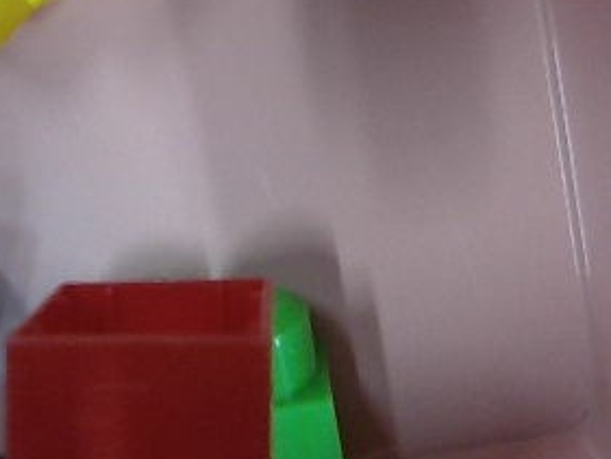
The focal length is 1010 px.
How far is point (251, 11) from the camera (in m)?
0.242
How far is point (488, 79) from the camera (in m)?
0.245
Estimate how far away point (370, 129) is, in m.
0.248
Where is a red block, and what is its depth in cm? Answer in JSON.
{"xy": [140, 381], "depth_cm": 12.8}
